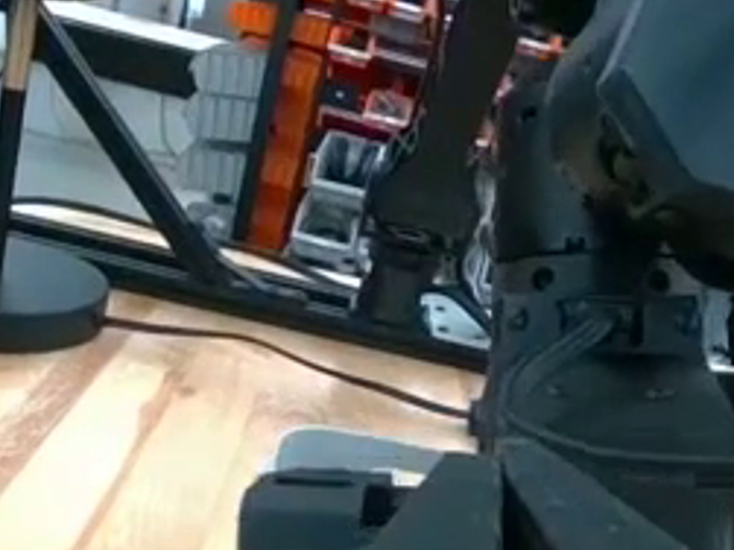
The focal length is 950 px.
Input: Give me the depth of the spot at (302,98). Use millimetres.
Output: 2430 mm
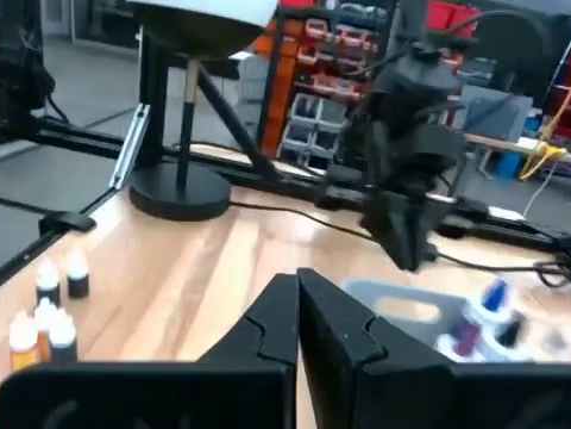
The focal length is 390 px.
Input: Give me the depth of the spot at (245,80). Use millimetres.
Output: 2525 mm
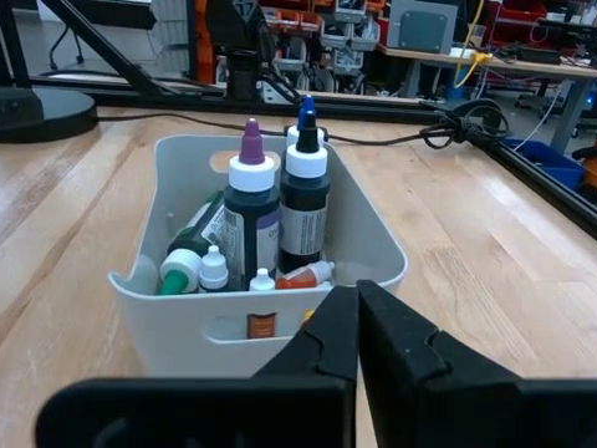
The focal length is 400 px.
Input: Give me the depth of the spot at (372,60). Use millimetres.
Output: 2185 mm
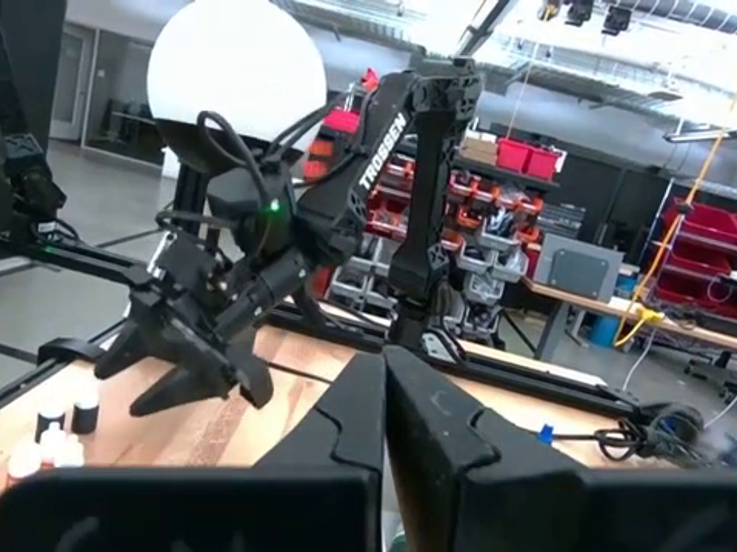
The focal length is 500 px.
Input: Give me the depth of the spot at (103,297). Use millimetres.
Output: 2663 mm
